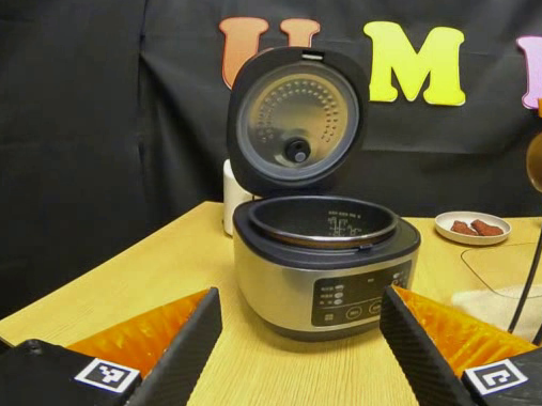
What distance separates point <330, 380> from the camera?
32.0 cm

Let me check the distance from point <74, 77> to the worktop seen at <284, 389>.
96.6 cm

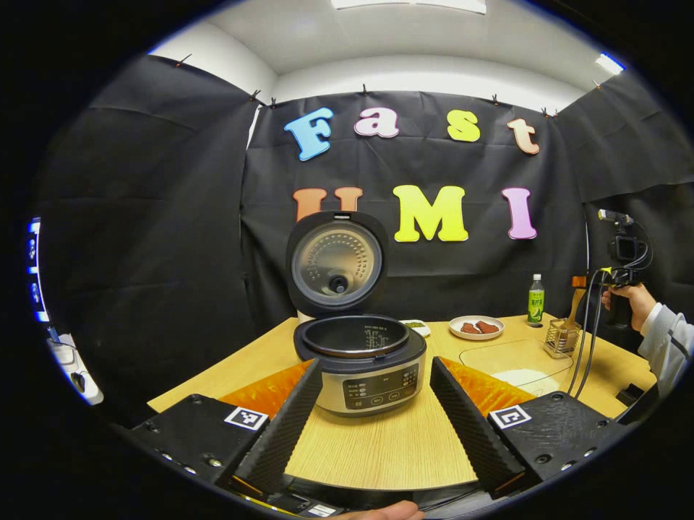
What distance separates the rice cooker seen at <361, 363> from the camera?
30.1 cm

Let me check the distance from the holder seen at <559, 340> to point <366, 305>.
53.3 cm

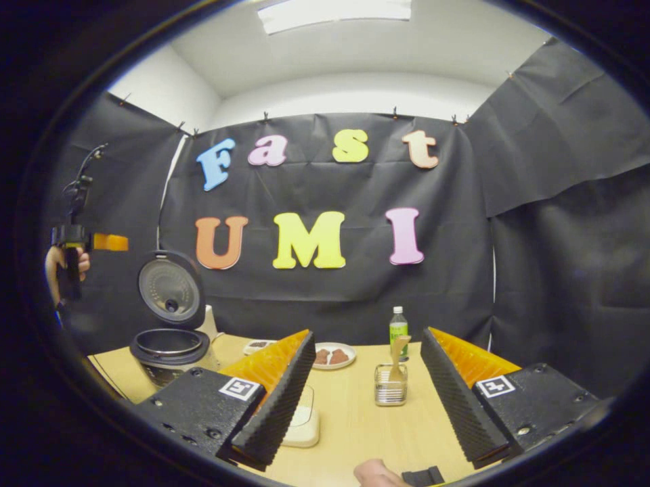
What distance separates the chopstick holder seen at <391, 393> from the camera?
37.4 cm

Let me check the distance from point <298, 157> to the chopstick holder seen at <391, 393>.
122.0 cm

